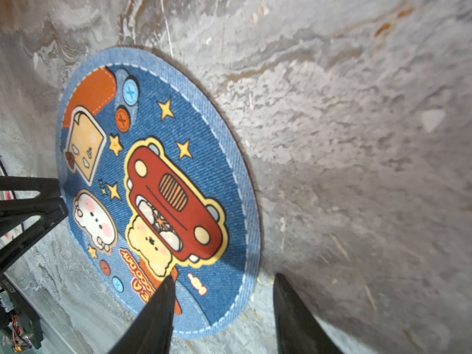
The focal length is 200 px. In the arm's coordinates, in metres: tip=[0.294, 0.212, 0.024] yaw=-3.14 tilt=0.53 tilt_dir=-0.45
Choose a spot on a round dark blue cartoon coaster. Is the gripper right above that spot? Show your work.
Round dark blue cartoon coaster: pixel (158, 196)
Where the gripper would land: (238, 271)
Gap right in the image ≈ -0.053 m
Gap up in the image ≈ 0.030 m
Image right, in the arm's axes = (cos(yaw), sin(yaw)) = (cos(-3.14), sin(-3.14)) = (-1.000, -0.002)
Image up, in the arm's axes = (-sin(yaw), cos(yaw)) = (0.002, -1.000)
Move = gap right × image right + gap up × image up = -0.053 × (-1.000, -0.002) + 0.030 × (0.002, -1.000) = (0.053, -0.030) m
New position = tip + move = (0.294, 0.212) + (0.053, -0.030) = (0.347, 0.182) m
Distance to move = √(0.053² + (-0.030)²) = 0.061 m
Lined up (within 0.02 m)? 0.061 ≥ 0.02, so no
